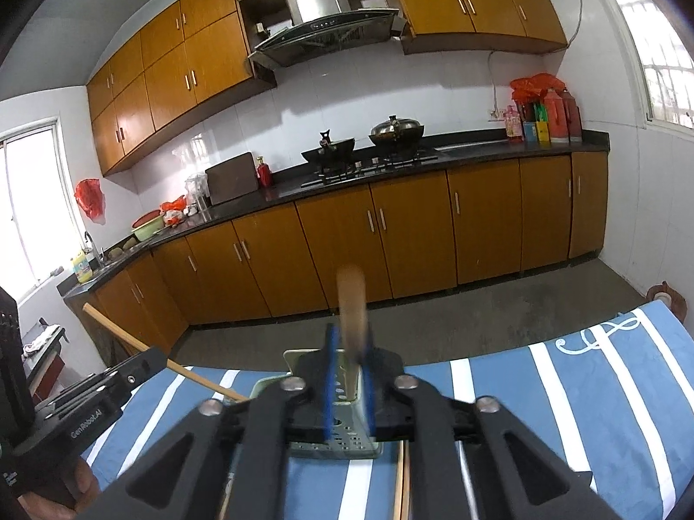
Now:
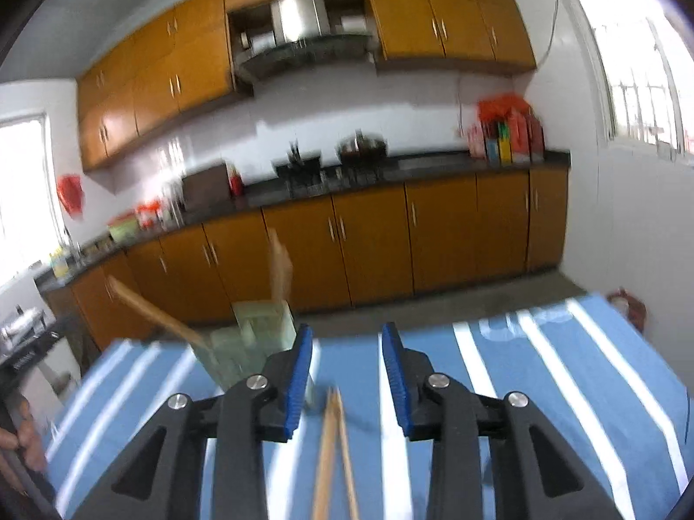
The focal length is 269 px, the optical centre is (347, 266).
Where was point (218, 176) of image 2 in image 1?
[245, 168]
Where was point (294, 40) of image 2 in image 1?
[314, 21]
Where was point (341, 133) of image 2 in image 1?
[372, 118]
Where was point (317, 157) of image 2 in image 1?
[349, 142]
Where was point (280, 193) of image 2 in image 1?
[313, 183]
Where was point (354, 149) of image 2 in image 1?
[389, 132]
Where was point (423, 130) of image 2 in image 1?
[457, 112]
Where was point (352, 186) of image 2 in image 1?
[389, 173]
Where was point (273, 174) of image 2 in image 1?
[303, 163]
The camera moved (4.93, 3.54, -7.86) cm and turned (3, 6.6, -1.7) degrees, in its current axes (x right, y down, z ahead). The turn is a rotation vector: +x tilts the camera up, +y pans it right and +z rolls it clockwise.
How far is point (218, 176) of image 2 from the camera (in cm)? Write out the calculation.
Same point in image 1: (245, 168)
Lens distortion: too large to triangulate
Depth ~ 173.8 cm
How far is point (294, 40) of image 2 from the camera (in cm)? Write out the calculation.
Same point in image 1: (314, 21)
Lens distortion: too large to triangulate
Depth ~ 106.3 cm
